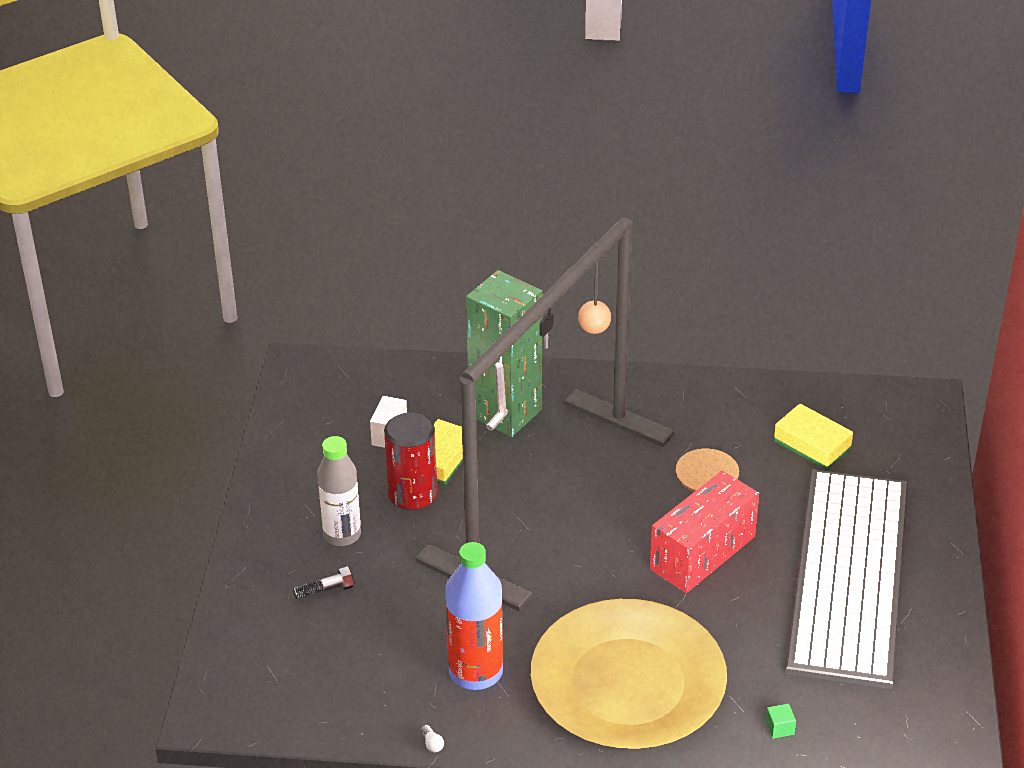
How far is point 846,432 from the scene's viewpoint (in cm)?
281.9

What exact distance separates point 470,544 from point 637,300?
1.800 meters

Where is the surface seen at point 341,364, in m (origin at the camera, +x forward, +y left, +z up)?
(2.983, 0.245, 0.028)

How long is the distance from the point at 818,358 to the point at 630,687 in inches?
63.89

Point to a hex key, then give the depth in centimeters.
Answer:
(500, 397), 252.7 centimeters

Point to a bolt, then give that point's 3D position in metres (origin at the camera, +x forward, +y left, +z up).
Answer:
[326,583], at (2.634, 0.235, -0.253)

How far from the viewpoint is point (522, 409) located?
9.371 feet

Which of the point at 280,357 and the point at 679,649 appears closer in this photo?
the point at 679,649

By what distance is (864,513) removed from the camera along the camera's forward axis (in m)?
2.724

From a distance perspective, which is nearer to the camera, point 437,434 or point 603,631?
point 603,631

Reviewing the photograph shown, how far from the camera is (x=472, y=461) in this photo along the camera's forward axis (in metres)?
2.513

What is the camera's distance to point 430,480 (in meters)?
2.735

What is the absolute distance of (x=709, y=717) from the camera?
2461mm

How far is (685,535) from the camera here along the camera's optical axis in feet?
8.550

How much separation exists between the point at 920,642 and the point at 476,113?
7.745ft

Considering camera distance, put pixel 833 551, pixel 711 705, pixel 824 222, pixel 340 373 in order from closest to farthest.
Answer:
pixel 711 705
pixel 833 551
pixel 340 373
pixel 824 222

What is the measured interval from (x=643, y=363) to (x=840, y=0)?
2044 mm

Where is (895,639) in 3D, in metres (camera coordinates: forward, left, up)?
(2.563, -0.473, -0.315)

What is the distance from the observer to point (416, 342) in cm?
406.8
